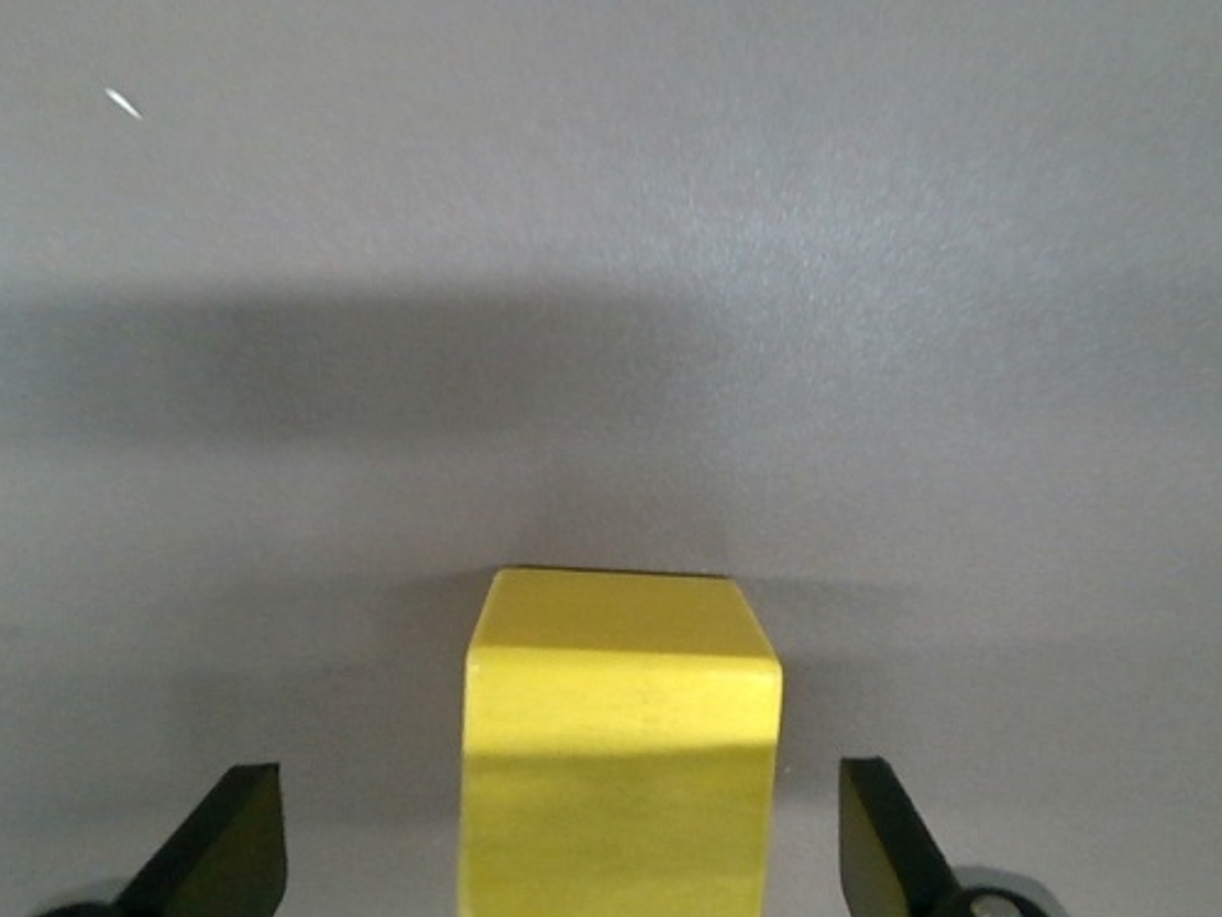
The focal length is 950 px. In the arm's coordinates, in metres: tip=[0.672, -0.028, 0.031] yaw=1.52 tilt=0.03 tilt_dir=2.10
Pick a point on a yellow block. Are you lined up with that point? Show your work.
Yellow block: pixel (621, 688)
Where the gripper would land: (562, 778)
Error right in the picture ~ 0.010 m
Error up in the picture ~ 0.022 m
Picture right, in the arm's axes = (cos(yaw), sin(yaw)) = (cos(1.52), sin(1.52)) = (0.051, 0.999)
Picture up, in the arm's axes = (-sin(yaw), cos(yaw)) = (-0.999, 0.051)
Move = error right * picture right + error up * picture up = 0.010 * (0.051, 0.999) + 0.022 * (-0.999, 0.051) = (-0.021, 0.011) m
Goal = tip + move = (0.672, -0.028) + (-0.021, 0.011) = (0.651, -0.017) m
Length of the move = sqrt((-0.021)**2 + 0.011**2) = 0.024 m
Lined up (within 0.02 m)? 0.024 >= 0.02, so no
